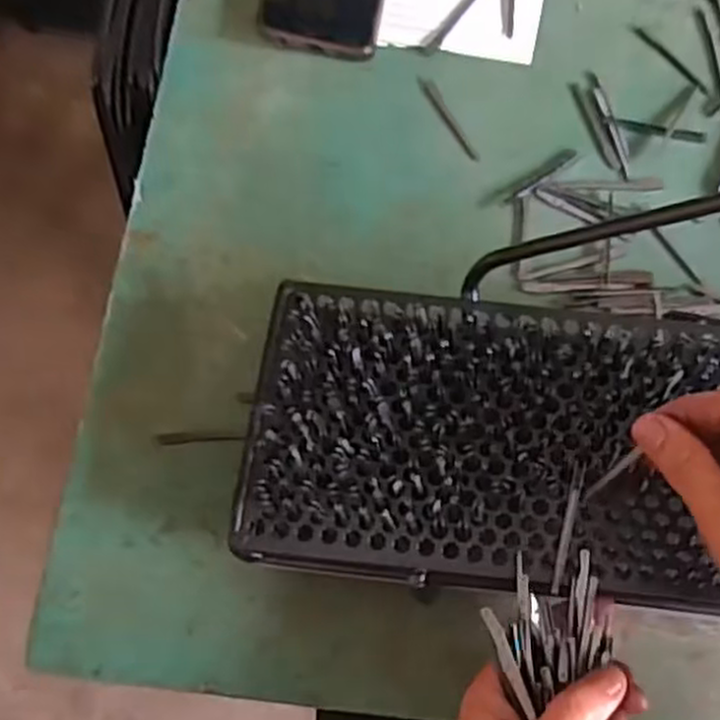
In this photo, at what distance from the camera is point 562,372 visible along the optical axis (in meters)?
0.391

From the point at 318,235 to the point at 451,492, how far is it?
219 millimetres

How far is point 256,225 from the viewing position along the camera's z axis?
1.758 feet

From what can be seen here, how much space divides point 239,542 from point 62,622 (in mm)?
136

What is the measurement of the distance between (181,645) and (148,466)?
107 mm

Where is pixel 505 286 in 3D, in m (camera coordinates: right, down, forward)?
(0.091, -0.042, 0.488)

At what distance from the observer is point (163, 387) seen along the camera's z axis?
49.7 centimetres

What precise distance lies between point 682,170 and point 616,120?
0.180ft

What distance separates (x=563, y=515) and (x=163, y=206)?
32.8 centimetres

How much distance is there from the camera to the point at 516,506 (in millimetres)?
368

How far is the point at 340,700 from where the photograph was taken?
1.346ft

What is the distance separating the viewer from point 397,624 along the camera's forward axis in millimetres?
422

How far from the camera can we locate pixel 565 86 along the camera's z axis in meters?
0.542

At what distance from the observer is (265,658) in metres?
0.423

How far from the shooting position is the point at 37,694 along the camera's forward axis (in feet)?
3.437

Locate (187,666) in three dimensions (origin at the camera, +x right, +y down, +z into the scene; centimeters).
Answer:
(-9.4, 17.0, 43.3)

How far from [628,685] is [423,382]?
0.172m

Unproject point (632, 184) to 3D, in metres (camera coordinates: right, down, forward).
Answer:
(0.174, -0.108, 0.505)
